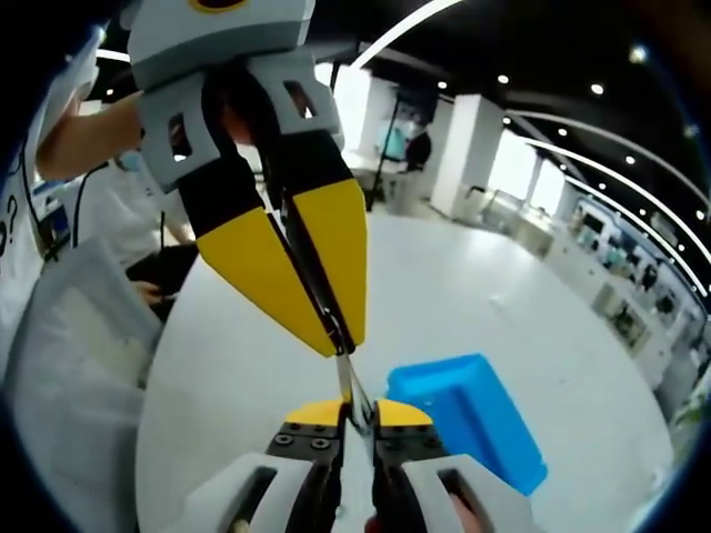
delta depth the spot at (x=448, y=215) vs the spot at (x=209, y=391) in mm? A rough figure will do.
Answer: 3048
Depth estimate for the spot at (x=439, y=198), please. Measure in mm. A rough figure will do.
Answer: 3401
Compute the depth of the spot at (x=270, y=349) in camera coordinates. Measure in mm. A rough figure will do.
Answer: 261
The spot at (x=198, y=116) is how far from the camera in mm? A rough figure will do.
Answer: 54
distance the spot at (x=198, y=116) and the spot at (x=439, y=198)
Measure in mm. A rough figure will do.
Answer: 3839
